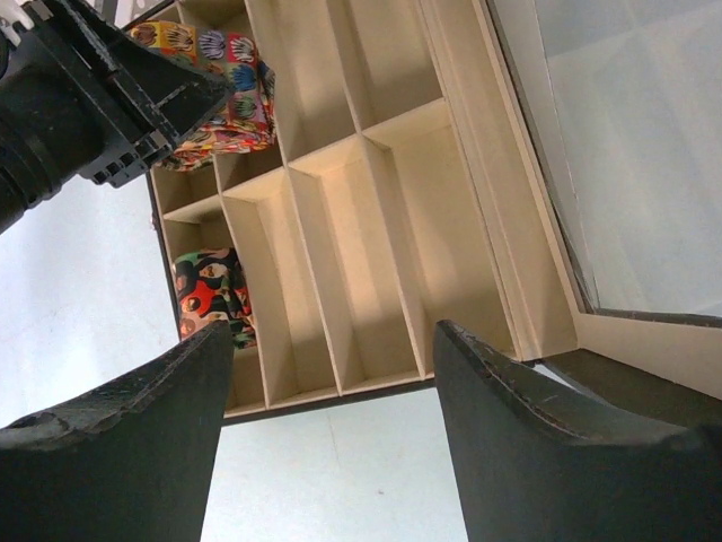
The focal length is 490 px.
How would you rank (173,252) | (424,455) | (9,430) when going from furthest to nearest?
(173,252) > (424,455) > (9,430)

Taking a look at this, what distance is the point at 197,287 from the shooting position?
1.133ft

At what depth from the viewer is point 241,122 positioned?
1.083 feet

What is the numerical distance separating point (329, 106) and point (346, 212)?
8.5cm

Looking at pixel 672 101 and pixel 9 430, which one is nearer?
pixel 9 430

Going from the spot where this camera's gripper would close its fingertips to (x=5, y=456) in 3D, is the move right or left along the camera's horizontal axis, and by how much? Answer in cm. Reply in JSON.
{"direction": "left", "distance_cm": 2.7}

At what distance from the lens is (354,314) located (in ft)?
1.211

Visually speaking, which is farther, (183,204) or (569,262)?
(183,204)

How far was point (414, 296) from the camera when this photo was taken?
1.106ft

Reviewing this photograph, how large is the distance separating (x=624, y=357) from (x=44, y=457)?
217mm

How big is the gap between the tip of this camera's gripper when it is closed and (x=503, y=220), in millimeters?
172

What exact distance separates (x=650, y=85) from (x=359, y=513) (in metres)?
0.347

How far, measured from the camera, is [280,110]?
1.193 ft

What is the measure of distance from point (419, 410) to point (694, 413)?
0.213 meters

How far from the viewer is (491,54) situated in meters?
0.292

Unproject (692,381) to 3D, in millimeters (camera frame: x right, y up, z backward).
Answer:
(109, -36, -166)

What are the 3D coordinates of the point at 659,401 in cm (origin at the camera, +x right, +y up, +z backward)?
(10.0, -4.4, -16.9)

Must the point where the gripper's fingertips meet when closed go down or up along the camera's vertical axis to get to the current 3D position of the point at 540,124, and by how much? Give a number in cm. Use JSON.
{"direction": "up", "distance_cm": 10.2}

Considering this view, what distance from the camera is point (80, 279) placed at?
0.493 m

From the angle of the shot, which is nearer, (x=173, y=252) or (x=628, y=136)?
(x=628, y=136)

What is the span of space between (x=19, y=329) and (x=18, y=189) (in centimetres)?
39.7

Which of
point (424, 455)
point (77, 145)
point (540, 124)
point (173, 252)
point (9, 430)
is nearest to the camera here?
point (9, 430)

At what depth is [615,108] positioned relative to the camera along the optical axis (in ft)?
0.988

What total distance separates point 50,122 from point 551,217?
0.267 m

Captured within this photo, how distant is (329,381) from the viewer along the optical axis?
1.227 feet

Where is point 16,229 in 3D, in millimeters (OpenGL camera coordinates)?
(-403, 48, -540)

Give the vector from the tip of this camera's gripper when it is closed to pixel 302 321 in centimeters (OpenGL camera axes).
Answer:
(-3.7, -2.2, -23.4)
